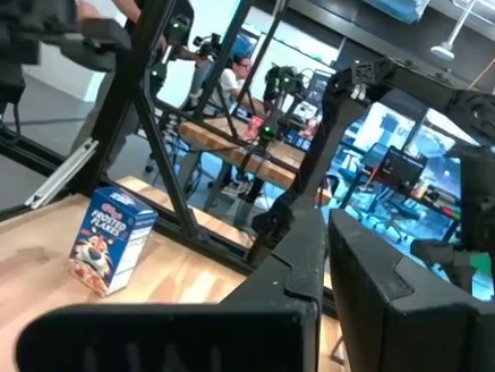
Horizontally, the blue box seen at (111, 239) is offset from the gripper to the left.
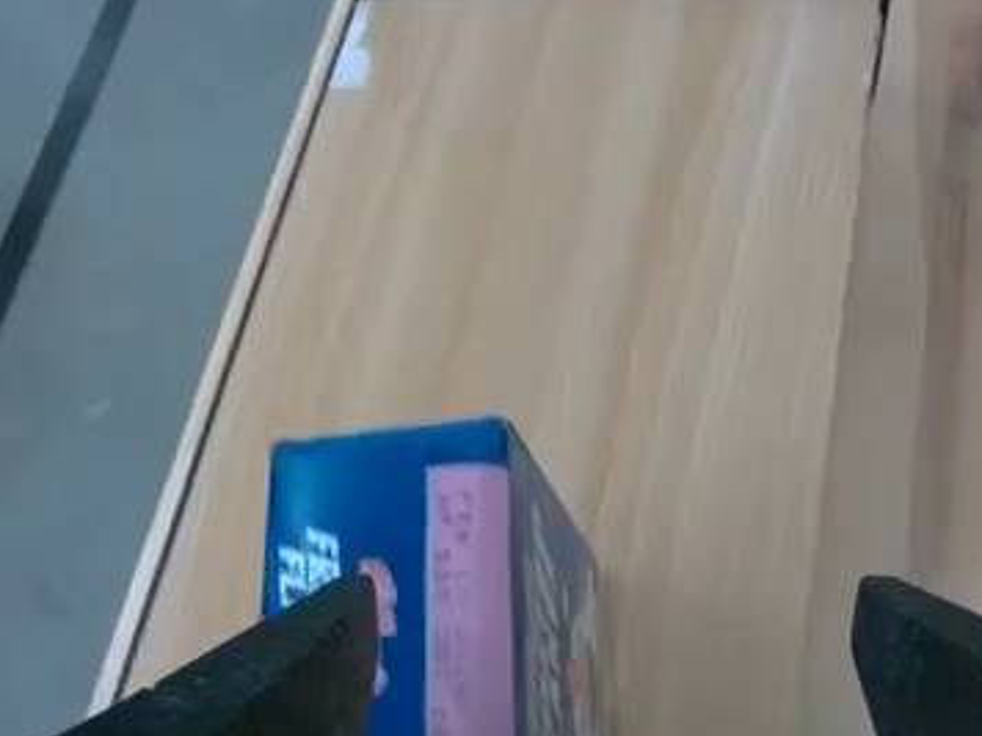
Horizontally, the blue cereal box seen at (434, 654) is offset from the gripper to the left.
